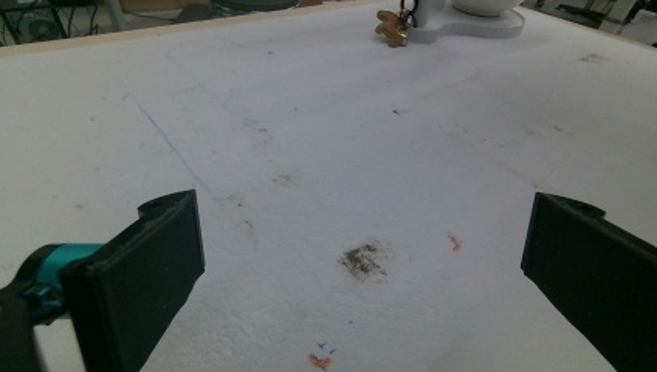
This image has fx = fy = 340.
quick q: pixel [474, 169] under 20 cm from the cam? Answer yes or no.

no

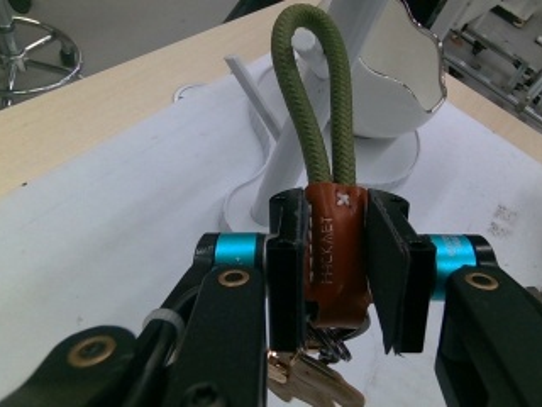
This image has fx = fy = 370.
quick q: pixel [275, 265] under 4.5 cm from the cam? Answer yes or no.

no

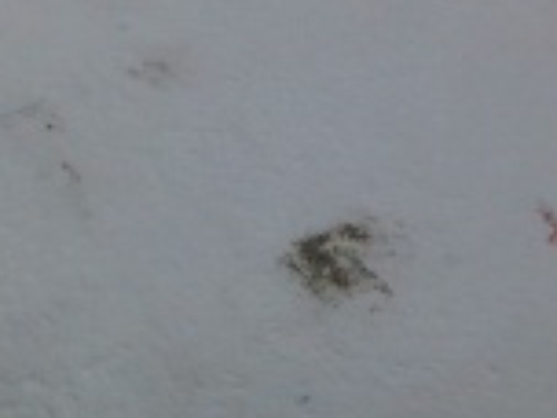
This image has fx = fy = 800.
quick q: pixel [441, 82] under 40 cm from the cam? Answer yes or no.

yes

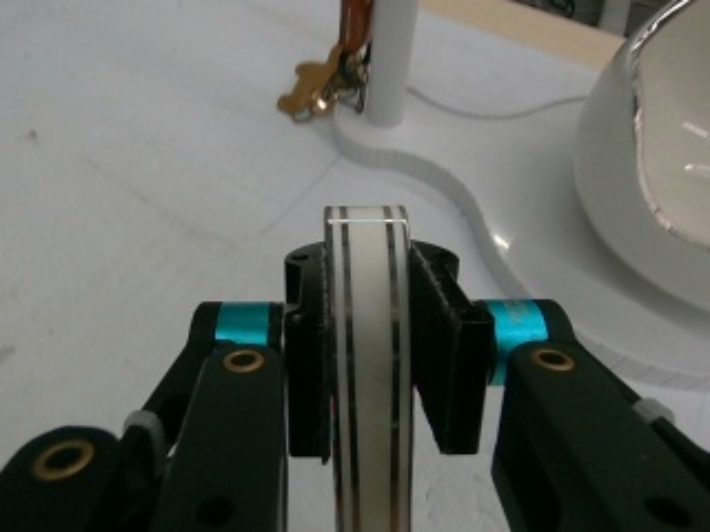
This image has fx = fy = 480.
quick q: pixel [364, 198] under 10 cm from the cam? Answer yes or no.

no

